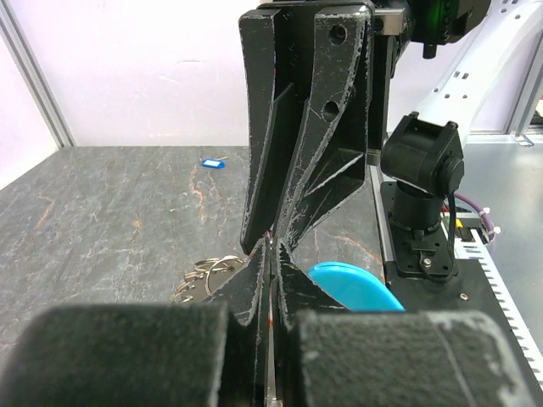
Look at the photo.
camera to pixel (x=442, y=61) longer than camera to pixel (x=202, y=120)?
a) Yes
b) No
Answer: b
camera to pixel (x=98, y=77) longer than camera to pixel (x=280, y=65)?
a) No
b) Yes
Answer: b
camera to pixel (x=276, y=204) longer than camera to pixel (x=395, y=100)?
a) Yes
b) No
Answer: b
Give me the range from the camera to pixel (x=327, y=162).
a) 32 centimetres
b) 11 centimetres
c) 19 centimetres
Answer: c
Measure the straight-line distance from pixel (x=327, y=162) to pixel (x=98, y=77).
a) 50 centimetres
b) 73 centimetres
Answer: b
